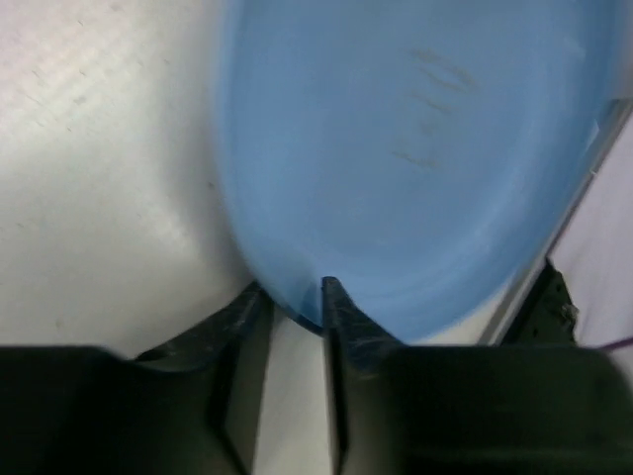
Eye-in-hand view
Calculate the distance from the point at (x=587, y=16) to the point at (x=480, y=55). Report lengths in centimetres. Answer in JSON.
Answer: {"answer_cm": 8.9}
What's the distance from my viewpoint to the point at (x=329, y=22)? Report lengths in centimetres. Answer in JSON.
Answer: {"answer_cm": 14.1}
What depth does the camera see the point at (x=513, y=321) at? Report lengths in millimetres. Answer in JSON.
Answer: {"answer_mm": 269}
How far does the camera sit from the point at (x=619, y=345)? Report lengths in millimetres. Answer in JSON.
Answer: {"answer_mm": 390}
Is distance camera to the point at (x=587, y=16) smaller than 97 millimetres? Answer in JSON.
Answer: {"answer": false}
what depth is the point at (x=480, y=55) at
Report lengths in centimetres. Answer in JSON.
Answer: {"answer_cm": 18.6}
